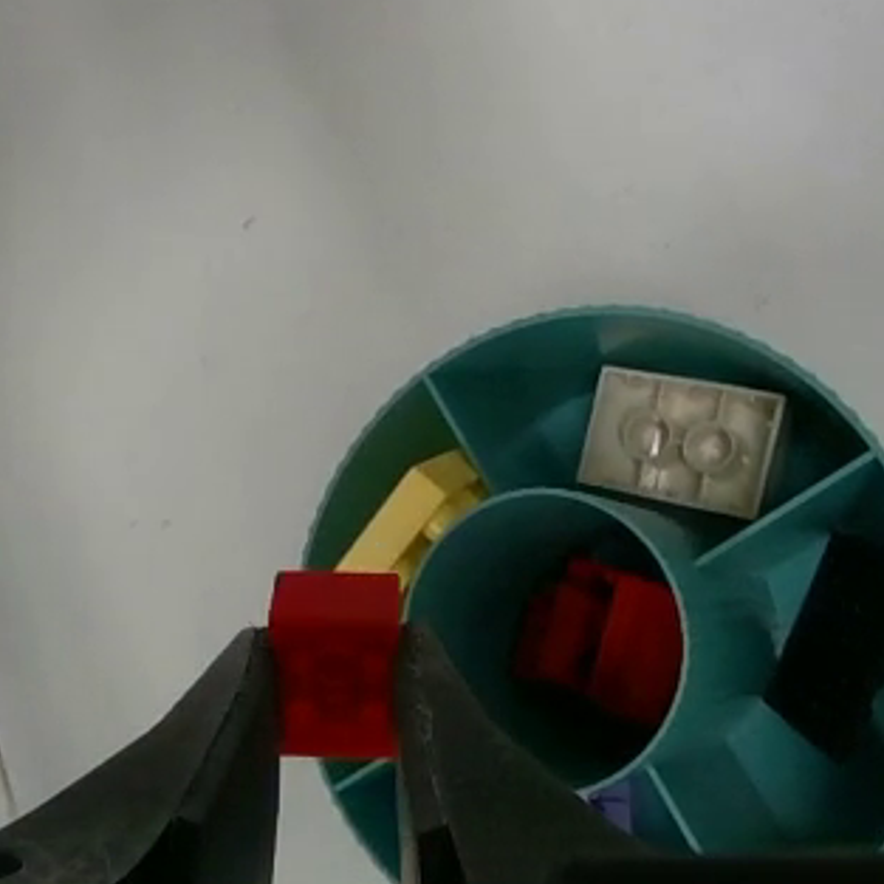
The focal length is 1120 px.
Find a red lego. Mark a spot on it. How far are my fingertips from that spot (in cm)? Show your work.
Where the fingertips would meet: pixel (342, 650), depth: about 14.9 cm
Red lego: pixel (334, 622), depth: about 13.8 cm
Forward = object depth - fingertip depth = 13.8 - 14.9 = -1.1 cm
Right of the fingertips: about -0.1 cm
Down from the fingertips: about -0.5 cm
Straight-line distance = sqrt(forward^2 + right^2 + down^2) = sqrt((-1.1)^2 + (-0.1)^2 + (-0.5)^2) = 1.2 cm
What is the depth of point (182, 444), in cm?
42.6
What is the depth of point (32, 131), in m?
0.481
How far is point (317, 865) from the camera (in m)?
0.381
